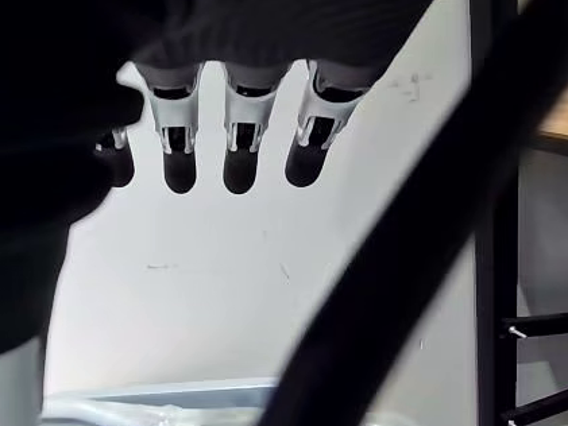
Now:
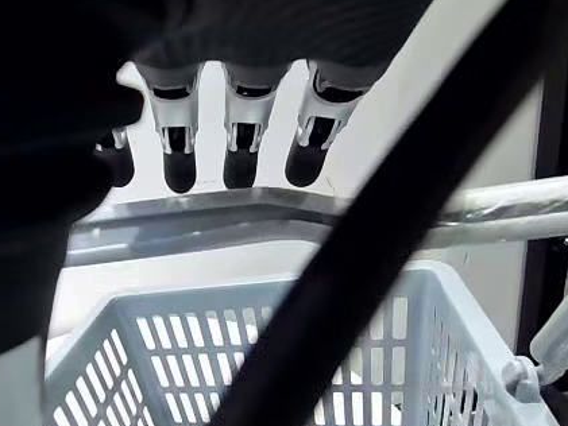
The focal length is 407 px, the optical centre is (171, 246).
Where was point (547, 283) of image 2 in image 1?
[498, 369]
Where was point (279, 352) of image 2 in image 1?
on the gripper
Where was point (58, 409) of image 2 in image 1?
out of view
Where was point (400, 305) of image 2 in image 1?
hidden
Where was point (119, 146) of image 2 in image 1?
on the gripper
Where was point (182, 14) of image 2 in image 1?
on the gripper
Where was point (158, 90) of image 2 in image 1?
on the gripper
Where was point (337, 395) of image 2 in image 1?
out of view
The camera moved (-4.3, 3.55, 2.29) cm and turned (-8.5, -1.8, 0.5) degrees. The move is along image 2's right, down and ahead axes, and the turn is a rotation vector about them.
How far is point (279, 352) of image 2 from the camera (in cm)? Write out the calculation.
In image 1: it moves with the camera, so can't triangulate
Depth by eye: about 5.3 cm
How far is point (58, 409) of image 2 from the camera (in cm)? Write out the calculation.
In image 1: out of view, so can't triangulate
Depth by eye: about 27.9 cm
